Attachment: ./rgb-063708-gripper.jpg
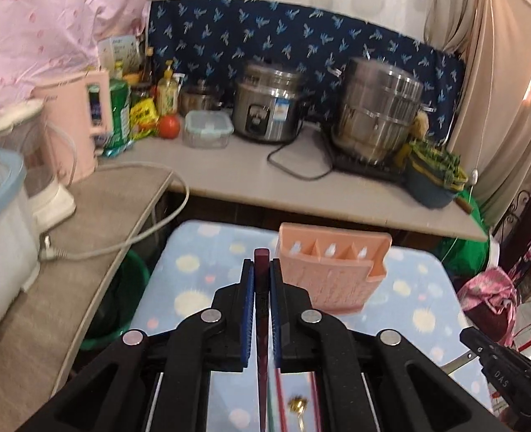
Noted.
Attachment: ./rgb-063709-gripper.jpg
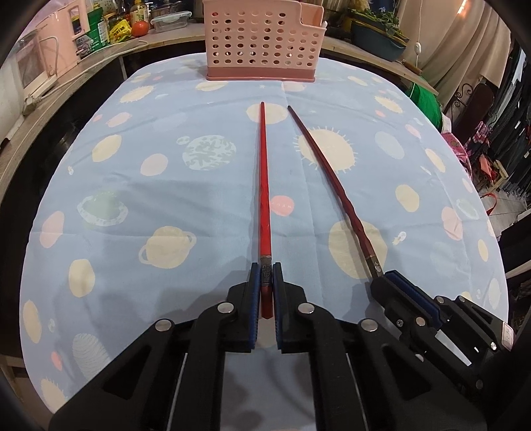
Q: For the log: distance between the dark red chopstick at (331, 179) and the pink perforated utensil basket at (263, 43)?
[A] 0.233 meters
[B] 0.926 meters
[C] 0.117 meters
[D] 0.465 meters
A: A
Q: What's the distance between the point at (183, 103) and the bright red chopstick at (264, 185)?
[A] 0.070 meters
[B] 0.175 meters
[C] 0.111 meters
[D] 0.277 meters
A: B
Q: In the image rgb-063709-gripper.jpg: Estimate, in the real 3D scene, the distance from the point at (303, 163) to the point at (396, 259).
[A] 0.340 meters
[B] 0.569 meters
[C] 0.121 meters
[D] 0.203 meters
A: C
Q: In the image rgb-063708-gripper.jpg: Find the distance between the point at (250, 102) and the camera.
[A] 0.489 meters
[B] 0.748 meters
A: B
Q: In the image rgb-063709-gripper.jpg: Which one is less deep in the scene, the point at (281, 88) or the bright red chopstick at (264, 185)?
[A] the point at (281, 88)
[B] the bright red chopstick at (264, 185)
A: B
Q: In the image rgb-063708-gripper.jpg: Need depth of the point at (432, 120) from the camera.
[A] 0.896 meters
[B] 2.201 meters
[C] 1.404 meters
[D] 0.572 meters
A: A
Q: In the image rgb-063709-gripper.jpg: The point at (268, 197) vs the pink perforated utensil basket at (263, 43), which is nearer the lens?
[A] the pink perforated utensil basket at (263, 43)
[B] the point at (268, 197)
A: B
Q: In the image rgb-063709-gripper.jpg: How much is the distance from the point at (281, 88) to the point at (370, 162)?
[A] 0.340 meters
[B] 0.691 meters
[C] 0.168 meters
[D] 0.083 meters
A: C
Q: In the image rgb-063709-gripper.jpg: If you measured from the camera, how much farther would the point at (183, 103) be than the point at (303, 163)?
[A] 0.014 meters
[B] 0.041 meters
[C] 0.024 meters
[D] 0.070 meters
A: B
